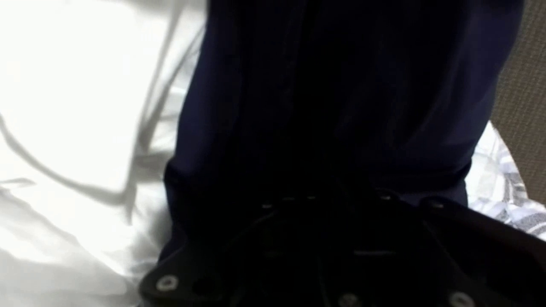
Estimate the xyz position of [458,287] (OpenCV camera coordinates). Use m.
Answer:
(0.042, 0.031, 0.072)

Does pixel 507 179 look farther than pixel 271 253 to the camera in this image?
Yes

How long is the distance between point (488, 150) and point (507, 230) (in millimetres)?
117

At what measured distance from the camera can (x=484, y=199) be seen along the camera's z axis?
209mm

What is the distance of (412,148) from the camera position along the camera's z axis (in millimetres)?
156

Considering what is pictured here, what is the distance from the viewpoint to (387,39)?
0.465ft

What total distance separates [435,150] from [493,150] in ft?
0.27

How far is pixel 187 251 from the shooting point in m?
0.10

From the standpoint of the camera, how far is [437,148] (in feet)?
0.53

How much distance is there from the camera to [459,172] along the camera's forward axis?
171mm

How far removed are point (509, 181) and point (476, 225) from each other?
0.437 ft

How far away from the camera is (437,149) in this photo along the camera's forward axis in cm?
16.0

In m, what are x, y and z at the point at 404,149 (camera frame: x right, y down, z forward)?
(0.064, -0.002, 0.155)

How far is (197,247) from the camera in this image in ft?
0.32
